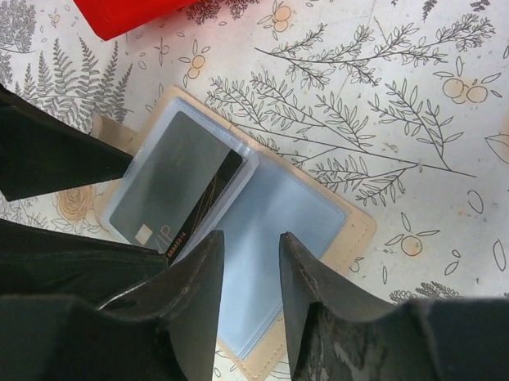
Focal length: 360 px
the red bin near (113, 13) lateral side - left
